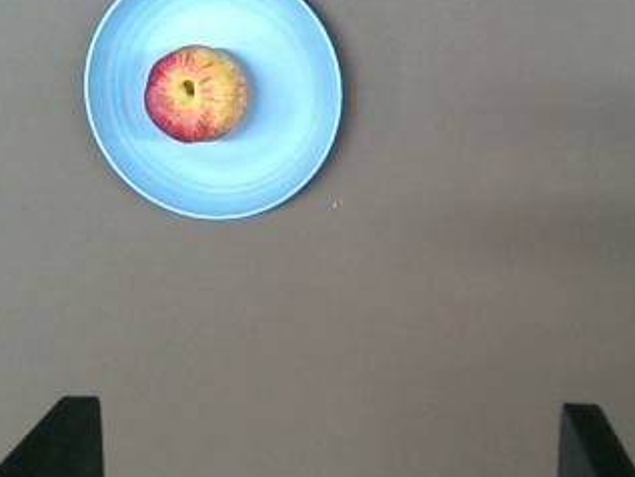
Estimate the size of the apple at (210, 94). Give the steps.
True size: about 7.2 cm
Edge pixels: (145, 94), (247, 94)
Size in the image = 247 - 145 = 102 px
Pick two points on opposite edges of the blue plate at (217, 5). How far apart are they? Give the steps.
True size: about 19.9 cm
Edge pixels: (85, 89), (341, 89)
Size in the image = 341 - 85 = 256 px
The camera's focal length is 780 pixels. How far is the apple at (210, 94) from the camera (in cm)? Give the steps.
Depth = focal length * true size / size in the image = 780 * 7.2 / 102 = 55.1 cm
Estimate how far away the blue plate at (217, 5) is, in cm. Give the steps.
Depth = focal length * true size / size in the image = 780 * 19.9 / 256 = 60.6 cm
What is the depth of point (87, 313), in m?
0.659
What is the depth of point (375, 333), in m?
0.653
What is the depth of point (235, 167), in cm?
62.2
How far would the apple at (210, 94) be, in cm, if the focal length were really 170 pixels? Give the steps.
Depth = focal length * true size / size in the image = 170 * 7.2 / 102 = 12.0 cm
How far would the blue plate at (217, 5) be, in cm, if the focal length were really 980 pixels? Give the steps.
Depth = focal length * true size / size in the image = 980 * 19.9 / 256 = 76.2 cm
